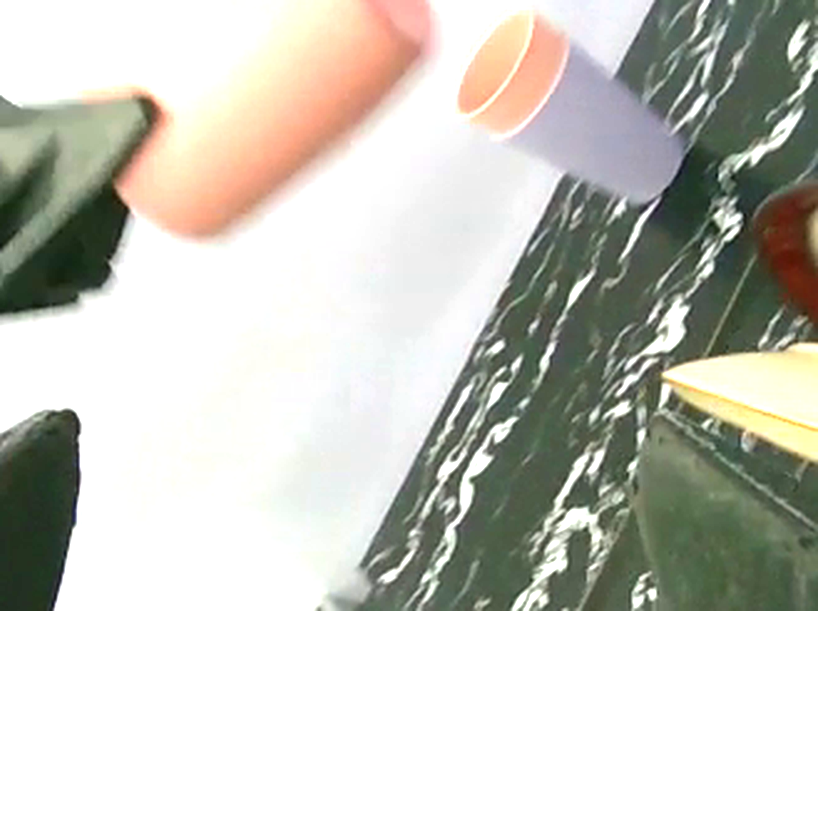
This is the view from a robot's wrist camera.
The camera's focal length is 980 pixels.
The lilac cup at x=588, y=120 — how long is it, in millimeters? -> around 175 mm
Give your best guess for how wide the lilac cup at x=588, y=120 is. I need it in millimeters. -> around 73 mm
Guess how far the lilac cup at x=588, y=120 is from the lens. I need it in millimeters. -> around 674 mm
